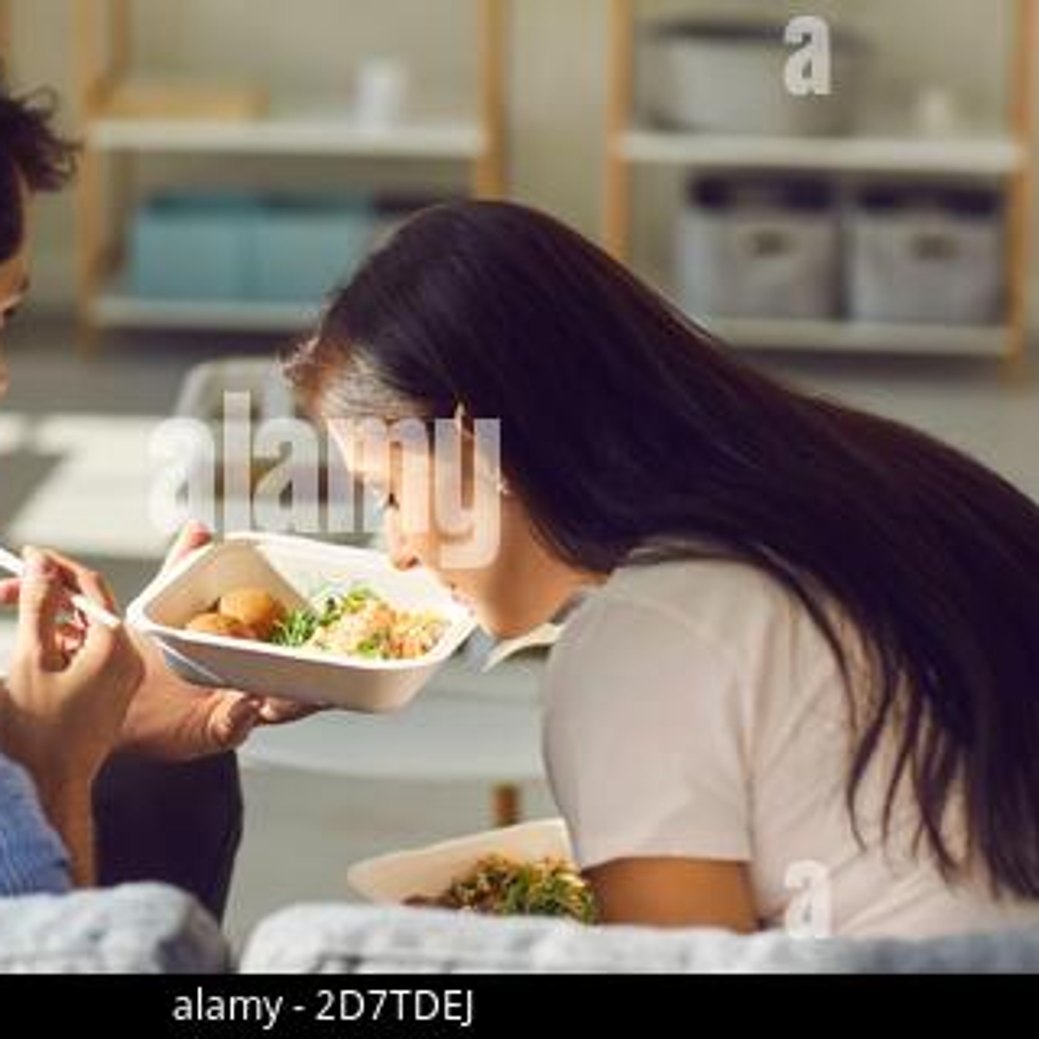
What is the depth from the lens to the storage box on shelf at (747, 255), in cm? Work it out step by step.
Edge pixels: (674, 246), (840, 246)
Physical size parallel to the image plane ≈ 27.5 cm
Size in pixels = 840 − 674 = 166 px
Focal length ≈ 3070 px
Depth = focal length × physical size / size in pixels = 3070 × 27.5 / 166 = 508.6 cm
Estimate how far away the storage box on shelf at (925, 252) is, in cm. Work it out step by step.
Edge pixels: (844, 253), (1006, 253)
Physical size parallel to the image plane ≈ 26.6 cm
Size in pixels = 1006 − 844 = 162 px
Depth = focal length × physical size / size in pixels = 3070 × 26.6 / 162 = 504.1 cm
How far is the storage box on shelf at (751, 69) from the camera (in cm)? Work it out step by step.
Edge pixels: (634, 76), (865, 76)
Physical size parallel to the image plane ≈ 37.9 cm
Size in pixels = 865 − 634 = 231 px
Depth = focal length × physical size / size in pixels = 3070 × 37.9 / 231 = 503.7 cm
